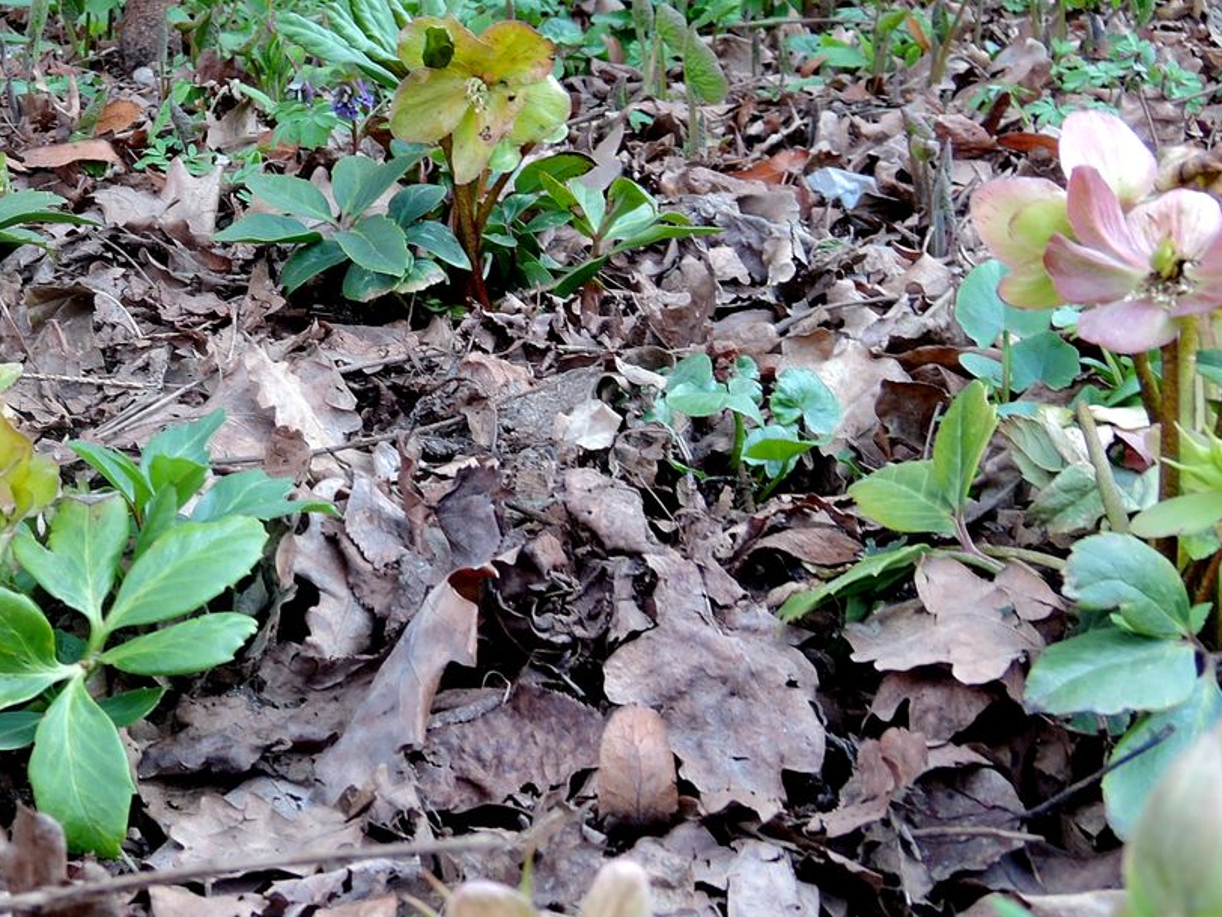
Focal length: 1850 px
Estimate the true distance between the helleborus niger specimen at (477,115) and the dry oak leaf at (721,691). 266 millimetres
distance camera the pink hellebore flower at (1168,258) 481 millimetres
Depth of the helleborus niger specimen at (477,115) from the viewer? 736 millimetres
